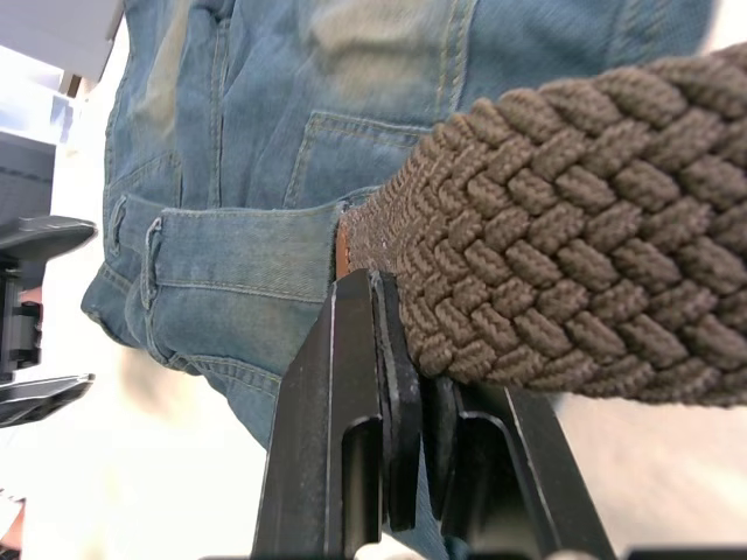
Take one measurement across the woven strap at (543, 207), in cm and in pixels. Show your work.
Real size ≈ 3.8 cm
Opposite edges: (543, 88), (543, 390)
Apparent size = 390 − 88 = 302 px
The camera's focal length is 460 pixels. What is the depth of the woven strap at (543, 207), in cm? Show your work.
Depth = focal length × real size / apparent size = 460 × 3.8 / 302 = 5.8 cm
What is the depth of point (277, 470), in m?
0.055
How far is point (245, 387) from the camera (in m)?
0.199
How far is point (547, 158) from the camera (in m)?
0.056
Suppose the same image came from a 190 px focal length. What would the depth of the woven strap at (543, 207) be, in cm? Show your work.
Depth = focal length × real size / apparent size = 190 × 3.8 / 302 = 2.4 cm
